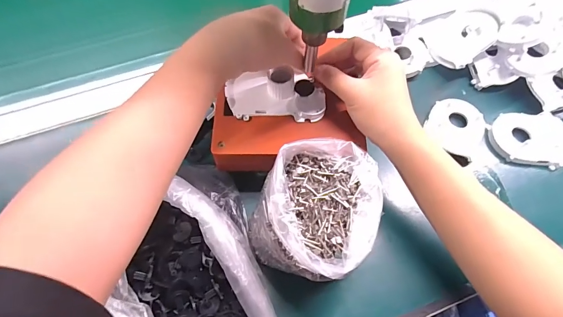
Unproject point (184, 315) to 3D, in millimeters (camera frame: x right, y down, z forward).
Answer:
(-88, 142, 299)

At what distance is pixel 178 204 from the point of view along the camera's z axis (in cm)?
29.1

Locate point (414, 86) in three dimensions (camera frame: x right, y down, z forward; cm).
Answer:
(17.8, -9.6, 44.3)

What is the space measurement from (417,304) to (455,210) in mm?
115

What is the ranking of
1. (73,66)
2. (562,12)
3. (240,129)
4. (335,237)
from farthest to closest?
(73,66) → (562,12) → (240,129) → (335,237)

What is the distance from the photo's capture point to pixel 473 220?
0.894ft

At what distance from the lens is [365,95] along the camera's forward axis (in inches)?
11.58

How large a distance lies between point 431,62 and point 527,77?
0.114 m

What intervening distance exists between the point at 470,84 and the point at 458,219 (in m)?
0.241

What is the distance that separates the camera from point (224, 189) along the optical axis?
13.27 inches

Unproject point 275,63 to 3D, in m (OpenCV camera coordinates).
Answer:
(-0.005, -0.082, 0.285)

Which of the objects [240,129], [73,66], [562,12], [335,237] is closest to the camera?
[335,237]

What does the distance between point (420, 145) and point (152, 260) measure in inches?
10.25

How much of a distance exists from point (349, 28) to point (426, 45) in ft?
0.351

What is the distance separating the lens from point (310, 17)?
25.1 centimetres

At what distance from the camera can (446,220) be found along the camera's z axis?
0.955 ft

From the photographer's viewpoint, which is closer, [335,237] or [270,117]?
[335,237]

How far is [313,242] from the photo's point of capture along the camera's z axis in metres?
0.268

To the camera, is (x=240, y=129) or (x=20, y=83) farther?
(x=20, y=83)

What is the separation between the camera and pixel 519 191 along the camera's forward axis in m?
0.378

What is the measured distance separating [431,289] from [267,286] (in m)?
0.167

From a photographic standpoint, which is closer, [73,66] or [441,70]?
[441,70]

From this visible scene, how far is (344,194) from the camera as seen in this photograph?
0.952ft
